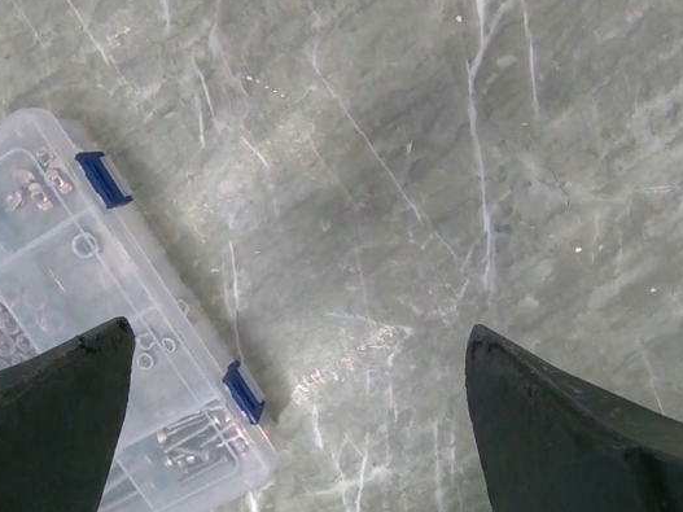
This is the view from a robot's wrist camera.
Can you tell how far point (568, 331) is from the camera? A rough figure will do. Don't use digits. Twenty-nine centimetres.
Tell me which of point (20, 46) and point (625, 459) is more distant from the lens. Point (20, 46).
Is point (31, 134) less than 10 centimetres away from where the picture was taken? No.
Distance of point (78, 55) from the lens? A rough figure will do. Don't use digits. Twenty-seven centimetres.
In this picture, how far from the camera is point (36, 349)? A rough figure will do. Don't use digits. Twenty-five centimetres.
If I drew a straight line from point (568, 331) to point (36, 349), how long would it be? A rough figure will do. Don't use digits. Twenty-six centimetres.
